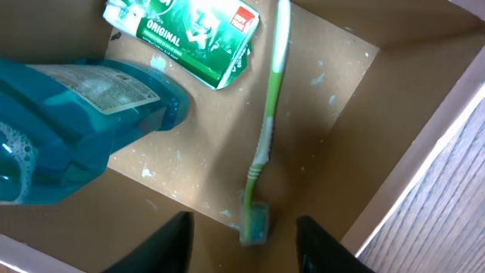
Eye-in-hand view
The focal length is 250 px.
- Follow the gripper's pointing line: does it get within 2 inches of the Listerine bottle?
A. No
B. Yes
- A
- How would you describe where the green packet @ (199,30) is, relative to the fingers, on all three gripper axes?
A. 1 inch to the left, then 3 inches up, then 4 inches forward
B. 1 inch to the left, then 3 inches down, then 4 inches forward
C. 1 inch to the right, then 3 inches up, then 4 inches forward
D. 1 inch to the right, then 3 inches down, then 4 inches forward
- A
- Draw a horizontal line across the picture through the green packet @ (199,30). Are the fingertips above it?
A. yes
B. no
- B
